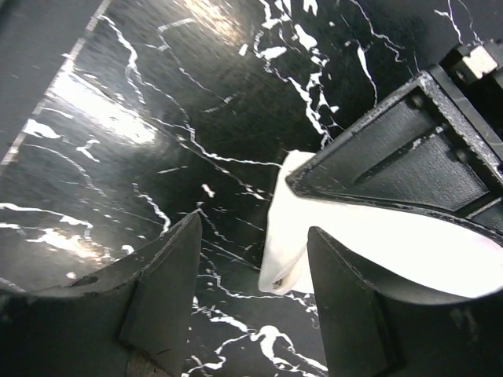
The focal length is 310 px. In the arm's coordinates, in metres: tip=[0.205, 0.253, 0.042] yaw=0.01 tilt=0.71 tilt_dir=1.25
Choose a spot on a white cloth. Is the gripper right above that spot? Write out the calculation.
White cloth: pixel (435, 253)
Spot straight below the gripper: (236, 213)
Offset right in the picture ≈ 0.140 m
Offset up in the picture ≈ -0.038 m
Picture right, in the arm's axes = (cos(yaw), sin(yaw)) = (cos(0.01), sin(0.01)) = (1.000, 0.010)
Picture up, in the arm's axes = (-sin(yaw), cos(yaw)) = (-0.010, 1.000)
Move = offset right × picture right + offset up × picture up = 0.140 × (1.000, 0.010) + (-0.038) × (-0.010, 1.000) = (0.140, -0.037) m
Target = tip + move = (0.205, 0.253) + (0.140, -0.037) = (0.345, 0.216) m
Distance to move = √(0.140² + (-0.037)²) = 0.145 m
Lined up (within 0.02 m)? 0.145 ≥ 0.02, so no
